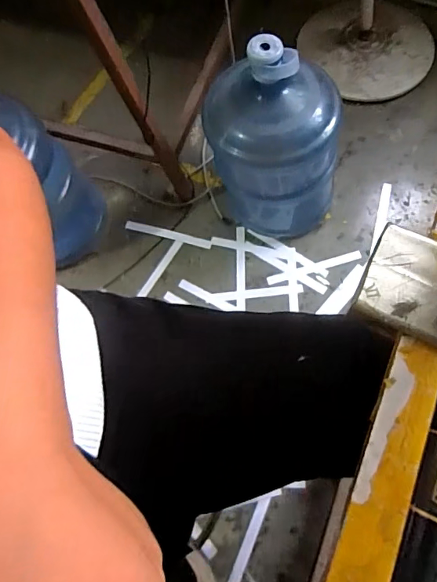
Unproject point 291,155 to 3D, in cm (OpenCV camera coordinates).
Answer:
(13.0, -24.0, 70.7)

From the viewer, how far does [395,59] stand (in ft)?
3.394

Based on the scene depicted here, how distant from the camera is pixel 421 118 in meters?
1.009

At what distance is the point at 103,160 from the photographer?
1.196 metres

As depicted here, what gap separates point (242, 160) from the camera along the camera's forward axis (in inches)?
29.50

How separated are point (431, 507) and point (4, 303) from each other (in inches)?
8.27

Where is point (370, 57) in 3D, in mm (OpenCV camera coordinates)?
(417, -644, 1044)

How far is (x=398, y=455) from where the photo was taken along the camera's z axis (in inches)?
8.34

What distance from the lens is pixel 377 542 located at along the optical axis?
0.674 feet

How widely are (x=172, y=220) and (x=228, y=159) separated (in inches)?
13.10

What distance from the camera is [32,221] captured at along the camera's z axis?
0.885 feet

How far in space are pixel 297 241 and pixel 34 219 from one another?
2.621 feet

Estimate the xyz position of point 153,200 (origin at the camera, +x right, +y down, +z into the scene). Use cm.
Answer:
(-15.2, -24.7, 111.9)

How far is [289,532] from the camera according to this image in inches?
34.03

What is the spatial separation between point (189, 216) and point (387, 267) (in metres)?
0.877

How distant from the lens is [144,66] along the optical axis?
4.210ft

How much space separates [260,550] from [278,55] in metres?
0.863
